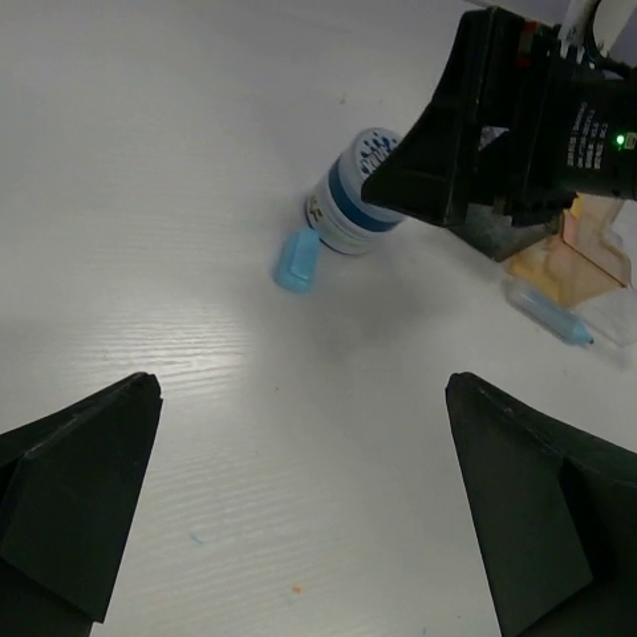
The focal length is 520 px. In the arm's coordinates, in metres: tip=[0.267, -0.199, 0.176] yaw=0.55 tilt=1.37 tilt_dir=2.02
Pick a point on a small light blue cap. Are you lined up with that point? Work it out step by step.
Small light blue cap: at (299, 258)
Spot straight below the gripper: (175, 475)
Offset right in the image ≈ 0.060 m
Offset up in the image ≈ 0.144 m
Image right, in the arm's axes = (cos(yaw), sin(yaw)) = (cos(0.55), sin(0.55)) = (0.853, 0.523)
Image up, in the arm's axes = (-sin(yaw), cos(yaw)) = (-0.523, 0.853)
Move = offset right · image right + offset up · image up = 0.060 · (0.853, 0.523) + 0.144 · (-0.523, 0.853) = (-0.024, 0.154) m
Goal = tip + move = (0.267, -0.199) + (-0.024, 0.154) = (0.243, -0.045) m
Distance to move = √((-0.024)² + 0.154²) = 0.156 m
Lined up (within 0.02 m)? 0.156 ≥ 0.02, so no
